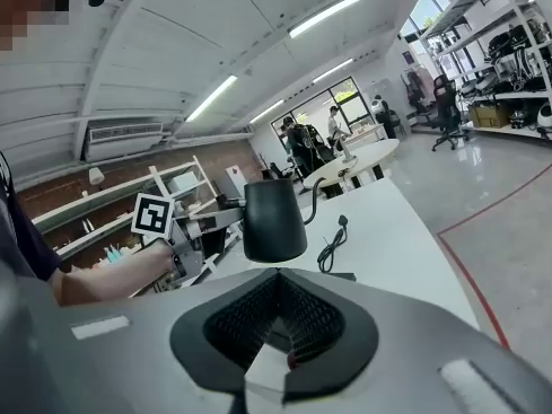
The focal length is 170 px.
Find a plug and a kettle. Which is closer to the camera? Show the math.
Plug: at (343, 221), depth: about 54.7 cm
Kettle: at (272, 219), depth: about 30.2 cm
Depths: 30.2 < 54.7
Closer to the camera: kettle
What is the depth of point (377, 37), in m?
3.08
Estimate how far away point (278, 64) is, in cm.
319.3
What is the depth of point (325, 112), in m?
5.07
